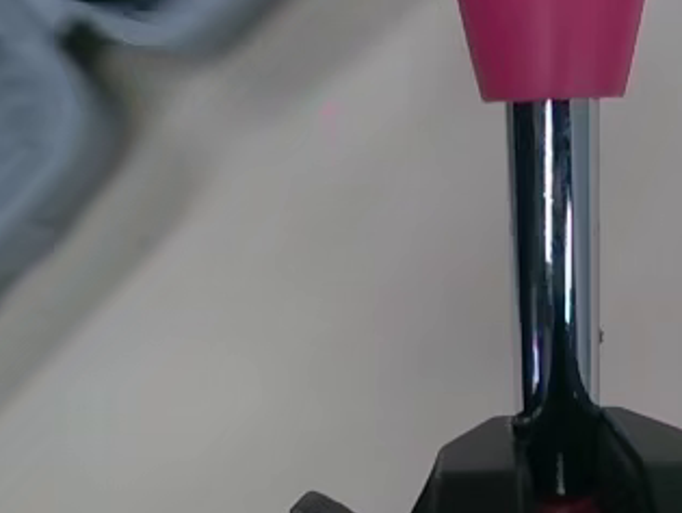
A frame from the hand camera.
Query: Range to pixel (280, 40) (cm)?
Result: ~18.3 centimetres
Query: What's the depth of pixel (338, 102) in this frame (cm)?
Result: ~17.9 centimetres
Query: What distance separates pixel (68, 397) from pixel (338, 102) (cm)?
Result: ~8.4 centimetres
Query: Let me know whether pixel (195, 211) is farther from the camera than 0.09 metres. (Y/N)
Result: Y
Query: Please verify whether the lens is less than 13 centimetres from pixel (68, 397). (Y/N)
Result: N
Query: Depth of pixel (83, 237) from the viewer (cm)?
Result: ~18.6 centimetres
